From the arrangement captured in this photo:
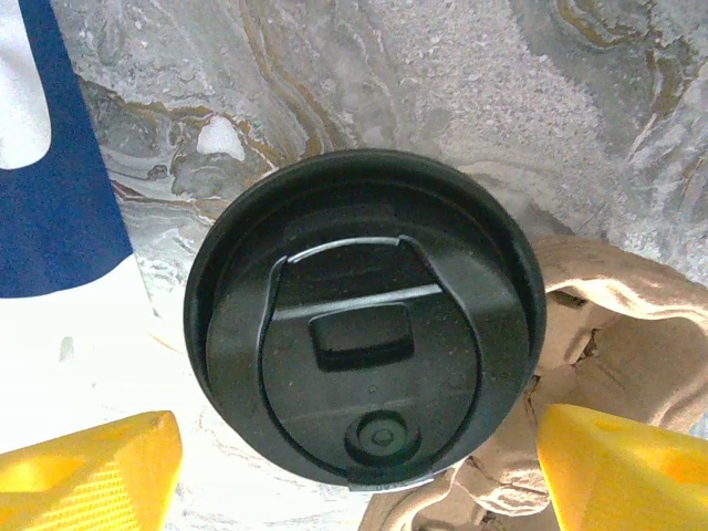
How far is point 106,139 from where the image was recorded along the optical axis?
0.193 m

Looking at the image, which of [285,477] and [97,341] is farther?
[285,477]

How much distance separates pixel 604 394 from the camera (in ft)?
0.644

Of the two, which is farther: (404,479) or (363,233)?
(404,479)

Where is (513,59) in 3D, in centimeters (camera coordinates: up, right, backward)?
(8.9, 6.8, -18.4)

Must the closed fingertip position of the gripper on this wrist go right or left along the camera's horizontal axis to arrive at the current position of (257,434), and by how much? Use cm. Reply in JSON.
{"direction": "left", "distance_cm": 2.4}

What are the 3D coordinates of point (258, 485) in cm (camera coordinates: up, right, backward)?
(-13.7, -6.1, -26.7)

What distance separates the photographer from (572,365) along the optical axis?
211 mm

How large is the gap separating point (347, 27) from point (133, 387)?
21.6 cm

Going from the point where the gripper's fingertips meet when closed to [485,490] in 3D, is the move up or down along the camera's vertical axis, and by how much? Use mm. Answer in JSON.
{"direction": "down", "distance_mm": 64}

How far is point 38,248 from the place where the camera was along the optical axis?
0.147 metres

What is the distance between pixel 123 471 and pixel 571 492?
0.270 ft

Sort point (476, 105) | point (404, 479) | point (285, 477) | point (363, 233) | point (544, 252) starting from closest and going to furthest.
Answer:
point (363, 233)
point (404, 479)
point (544, 252)
point (476, 105)
point (285, 477)

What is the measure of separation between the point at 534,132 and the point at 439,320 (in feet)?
0.459

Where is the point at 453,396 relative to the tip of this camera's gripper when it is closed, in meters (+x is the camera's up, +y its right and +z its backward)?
(0.005, 0.022, -0.008)

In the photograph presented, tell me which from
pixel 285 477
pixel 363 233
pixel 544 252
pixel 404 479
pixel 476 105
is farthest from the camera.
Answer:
pixel 285 477

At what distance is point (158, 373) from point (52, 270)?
0.103m

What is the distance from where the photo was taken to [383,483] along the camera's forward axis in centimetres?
10.8

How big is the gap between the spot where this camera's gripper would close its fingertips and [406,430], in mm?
15

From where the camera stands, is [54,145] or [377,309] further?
[54,145]

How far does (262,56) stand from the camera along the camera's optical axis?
0.182m

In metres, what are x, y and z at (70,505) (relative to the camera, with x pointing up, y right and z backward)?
(-0.034, -0.040, -0.061)

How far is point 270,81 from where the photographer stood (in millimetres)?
185

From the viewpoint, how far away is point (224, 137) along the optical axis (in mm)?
193

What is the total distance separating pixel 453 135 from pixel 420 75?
1.16 inches

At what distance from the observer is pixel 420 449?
0.106 metres

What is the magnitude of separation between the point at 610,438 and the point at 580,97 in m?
0.166
